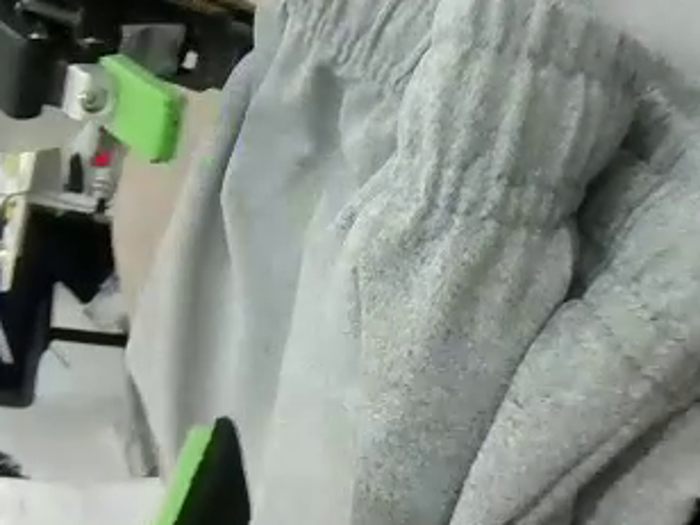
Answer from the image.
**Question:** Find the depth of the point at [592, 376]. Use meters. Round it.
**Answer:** The camera sees the point at [592, 376] at a depth of 0.12 m.

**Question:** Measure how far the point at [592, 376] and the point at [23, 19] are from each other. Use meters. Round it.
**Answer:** From the point at [592, 376] to the point at [23, 19] it is 0.25 m.

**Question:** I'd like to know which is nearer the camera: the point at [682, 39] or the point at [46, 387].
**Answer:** Between the point at [682, 39] and the point at [46, 387], the one more in the foreground is the point at [682, 39].

